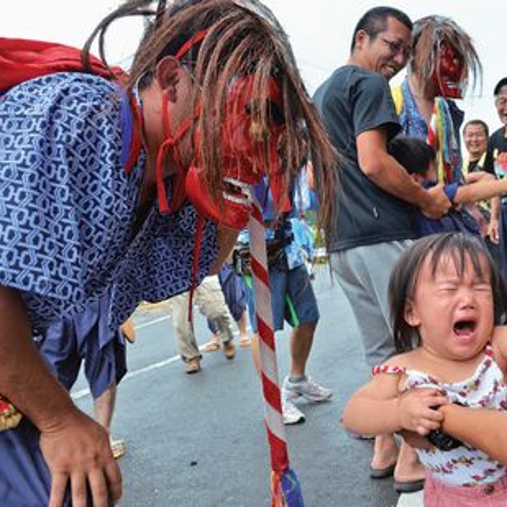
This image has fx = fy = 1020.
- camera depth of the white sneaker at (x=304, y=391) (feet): 16.2
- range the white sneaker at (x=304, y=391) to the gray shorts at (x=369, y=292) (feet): 4.1
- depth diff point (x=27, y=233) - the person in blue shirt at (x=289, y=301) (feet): -7.3
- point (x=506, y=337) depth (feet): 9.7
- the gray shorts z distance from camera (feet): 12.6
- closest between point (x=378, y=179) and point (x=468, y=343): point (x=468, y=343)
